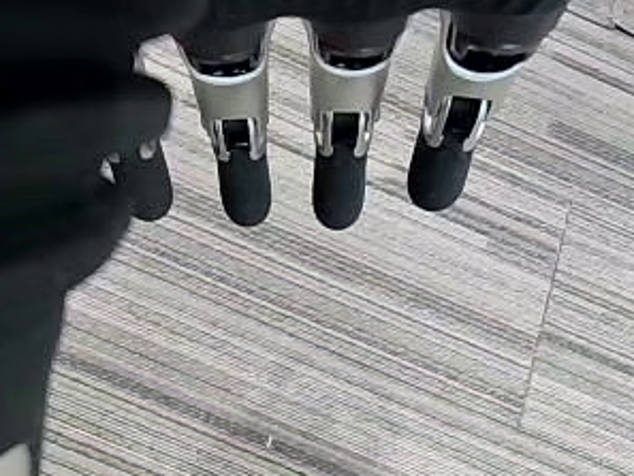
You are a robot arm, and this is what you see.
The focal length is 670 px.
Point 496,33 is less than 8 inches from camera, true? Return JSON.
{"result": true}
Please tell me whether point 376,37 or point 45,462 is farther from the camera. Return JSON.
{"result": "point 45,462"}
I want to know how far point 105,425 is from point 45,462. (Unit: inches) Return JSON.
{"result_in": 2.3}
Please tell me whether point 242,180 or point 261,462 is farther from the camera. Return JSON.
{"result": "point 261,462"}
